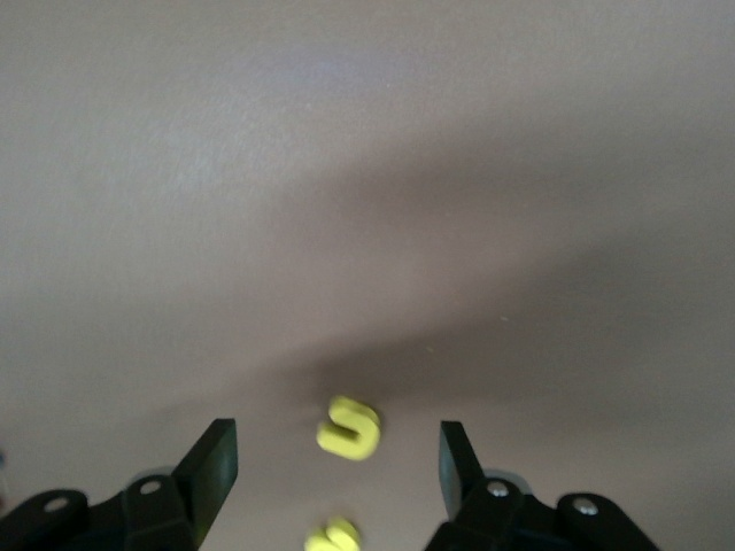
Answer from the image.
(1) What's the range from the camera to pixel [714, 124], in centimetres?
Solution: 16.6cm, roughly.
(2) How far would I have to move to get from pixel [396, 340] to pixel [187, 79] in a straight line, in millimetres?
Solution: Close to 131mm.
